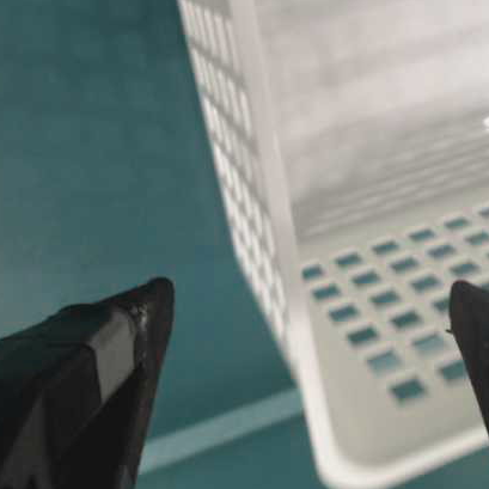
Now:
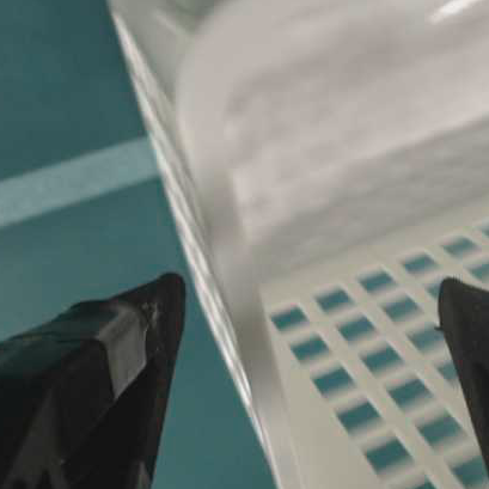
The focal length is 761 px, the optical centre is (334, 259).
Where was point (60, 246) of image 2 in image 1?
[200, 470]
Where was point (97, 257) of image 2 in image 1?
[223, 476]
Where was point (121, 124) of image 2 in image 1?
[246, 392]
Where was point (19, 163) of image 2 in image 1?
[180, 419]
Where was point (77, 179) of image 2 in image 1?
[215, 427]
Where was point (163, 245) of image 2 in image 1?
[267, 467]
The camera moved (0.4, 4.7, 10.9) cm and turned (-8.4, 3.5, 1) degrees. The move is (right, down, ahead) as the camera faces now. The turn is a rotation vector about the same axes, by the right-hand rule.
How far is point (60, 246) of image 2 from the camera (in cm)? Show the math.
Match in image 1: (200, 470)
Lens distortion: small
With the camera's turn undone = (200, 470) rotated by (8.4, -3.5, -1) degrees = (159, 358)
Shift in y = 358 - 246 = 112 px
Pixels from centre = 358 - 259 = 99 px
Depth = (focal length · move down - pixels from centre · move ahead) / shift = (761 · 4.7 - 99 · 10.9) / 112 = (3576.7 - 1079.1) / 112 = 2497.6 / 112 = 22.3 cm
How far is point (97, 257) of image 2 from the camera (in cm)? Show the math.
Match in image 1: (223, 476)
Lens distortion: small
With the camera's turn undone = (223, 476) rotated by (8.4, -3.5, -1) degrees = (182, 363)
Shift in y = 363 - 257 = 106 px
Pixels from centre = 363 - 259 = 104 px
Depth = (focal length · move down - pixels from centre · move ahead) / shift = (761 · 4.7 - 104 · 10.9) / 106 = (3576.7 - 1133.6) / 106 = 2443.1 / 106 = 23.0 cm
